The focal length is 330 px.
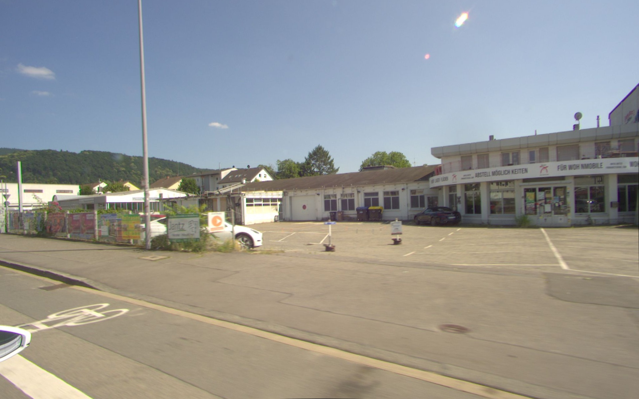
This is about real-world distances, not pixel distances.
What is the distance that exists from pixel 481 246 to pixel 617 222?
12730 millimetres

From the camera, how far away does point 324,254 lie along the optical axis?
36.3 ft

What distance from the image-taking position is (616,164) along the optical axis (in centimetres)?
1875

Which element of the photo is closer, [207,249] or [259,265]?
[259,265]

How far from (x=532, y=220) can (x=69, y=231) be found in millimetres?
24399

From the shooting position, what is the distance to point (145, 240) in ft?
35.7

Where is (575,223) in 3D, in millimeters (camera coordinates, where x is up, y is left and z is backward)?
(-1085, -15634, -19960)

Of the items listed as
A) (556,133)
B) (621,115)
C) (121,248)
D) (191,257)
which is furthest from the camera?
(621,115)

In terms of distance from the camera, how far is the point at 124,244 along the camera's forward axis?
37.7 feet

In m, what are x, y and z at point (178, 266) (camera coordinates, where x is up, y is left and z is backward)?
(-1.41, 3.39, -7.85)

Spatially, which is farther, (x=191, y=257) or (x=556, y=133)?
(x=556, y=133)

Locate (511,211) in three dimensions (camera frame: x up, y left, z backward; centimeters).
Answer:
(-40, -1317, -2252)

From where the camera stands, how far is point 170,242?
1020 centimetres

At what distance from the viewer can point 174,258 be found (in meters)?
8.75

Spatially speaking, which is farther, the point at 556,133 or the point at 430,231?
the point at 556,133

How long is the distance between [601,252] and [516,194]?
1150 cm

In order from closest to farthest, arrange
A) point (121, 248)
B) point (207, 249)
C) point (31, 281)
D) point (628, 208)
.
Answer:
point (31, 281) < point (207, 249) < point (121, 248) < point (628, 208)

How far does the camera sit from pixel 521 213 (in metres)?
21.4

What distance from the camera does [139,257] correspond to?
906 centimetres

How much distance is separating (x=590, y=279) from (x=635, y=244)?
338 inches

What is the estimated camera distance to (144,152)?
34.5 feet

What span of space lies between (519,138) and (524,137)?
398mm

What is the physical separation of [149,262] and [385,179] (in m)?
31.4
